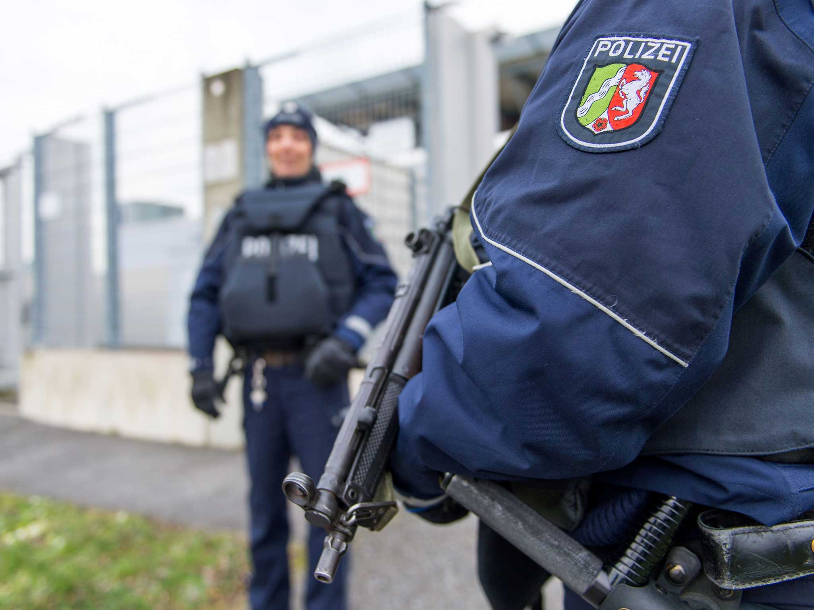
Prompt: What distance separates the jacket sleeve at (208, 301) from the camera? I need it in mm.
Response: about 2343 millimetres

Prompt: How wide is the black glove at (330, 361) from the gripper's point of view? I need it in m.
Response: about 0.123 metres

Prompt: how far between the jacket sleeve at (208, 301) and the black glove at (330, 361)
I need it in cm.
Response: about 54.2 centimetres

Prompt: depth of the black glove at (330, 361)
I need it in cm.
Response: about 205.7 centimetres

